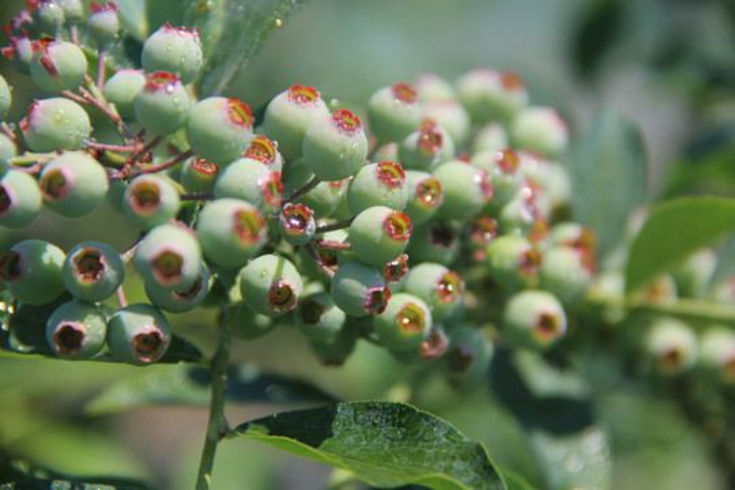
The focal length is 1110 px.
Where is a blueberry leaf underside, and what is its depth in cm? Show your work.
Location: (609, 176)
Endpoints: (602, 252), (613, 110)
Apparent size = √((613 − 602)² + (252 − 110)²) = 142 px
Real size ≈ 2.7 cm
Depth = focal length × real size ÷ apparent size = 1110 × 2.7 ÷ 142 = 21.1 cm
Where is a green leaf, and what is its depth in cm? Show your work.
Location: (198, 389)
Endpoints: (89, 403), (328, 395)
Apparent size = √((328 − 89)² + (403 − 395)²) = 239 px
Real size ≈ 4.5 cm
Depth = focal length × real size ÷ apparent size = 1110 × 4.5 ÷ 239 = 20.9 cm
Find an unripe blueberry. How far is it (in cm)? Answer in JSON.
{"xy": [291, 119], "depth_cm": 15.3}
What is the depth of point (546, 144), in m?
0.207
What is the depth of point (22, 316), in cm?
15.8
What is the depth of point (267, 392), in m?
0.200
